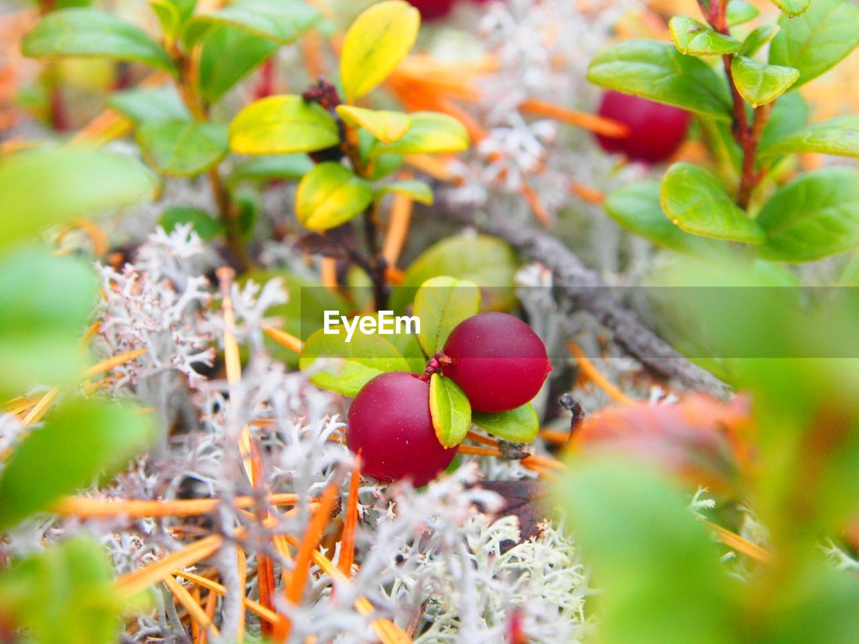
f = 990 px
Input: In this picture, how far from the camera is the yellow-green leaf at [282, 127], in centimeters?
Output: 8.6
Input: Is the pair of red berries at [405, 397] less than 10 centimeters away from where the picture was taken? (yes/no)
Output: Yes.
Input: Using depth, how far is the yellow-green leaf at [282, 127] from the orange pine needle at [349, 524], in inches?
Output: 1.4
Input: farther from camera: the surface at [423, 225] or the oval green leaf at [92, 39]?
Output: surface at [423, 225]
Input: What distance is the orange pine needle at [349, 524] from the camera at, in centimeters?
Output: 7.5
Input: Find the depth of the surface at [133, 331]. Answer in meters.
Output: 0.085
